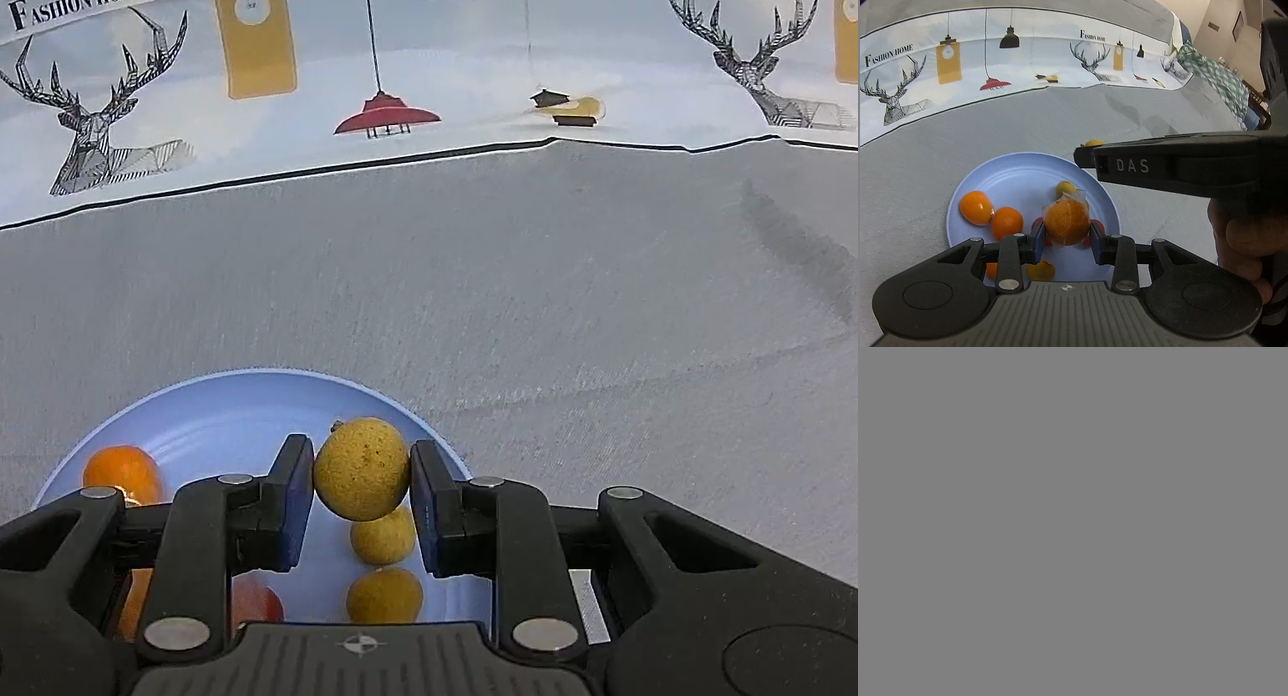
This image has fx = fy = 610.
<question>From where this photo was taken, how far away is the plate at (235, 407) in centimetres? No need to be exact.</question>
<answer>It's 28 cm away.</answer>
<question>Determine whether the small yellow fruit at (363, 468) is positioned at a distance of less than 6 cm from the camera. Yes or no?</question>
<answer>no</answer>
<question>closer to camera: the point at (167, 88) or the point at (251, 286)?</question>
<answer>The point at (251, 286) is closest.</answer>
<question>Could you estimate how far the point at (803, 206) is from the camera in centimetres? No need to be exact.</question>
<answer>Approximately 37 cm.</answer>
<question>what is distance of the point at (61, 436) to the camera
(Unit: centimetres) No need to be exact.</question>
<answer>Roughly 28 cm from the viewpoint.</answer>
